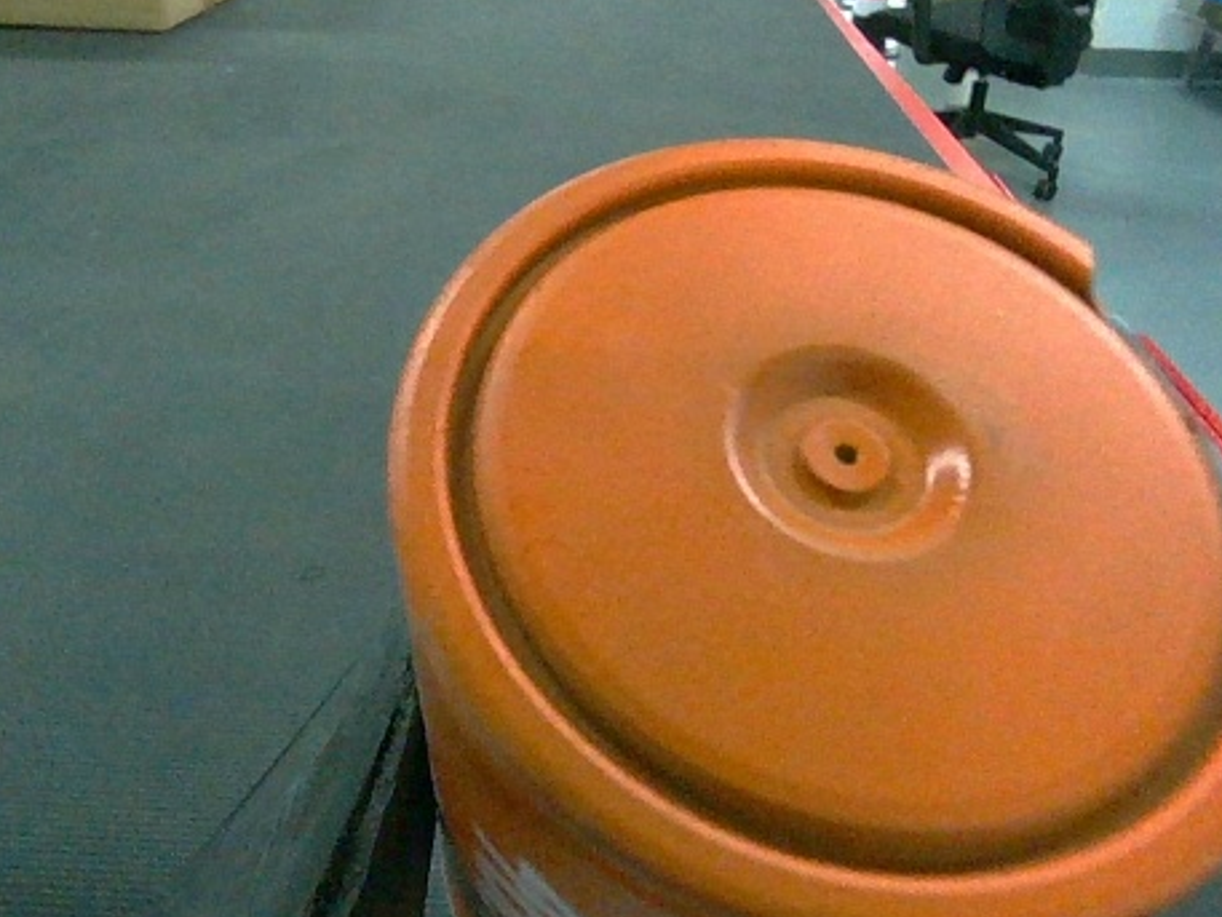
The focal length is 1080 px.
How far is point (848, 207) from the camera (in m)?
0.067
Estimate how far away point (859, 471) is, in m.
0.062
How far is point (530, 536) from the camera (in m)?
0.061
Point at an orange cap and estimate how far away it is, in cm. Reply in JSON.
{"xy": [822, 554], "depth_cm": 6.1}
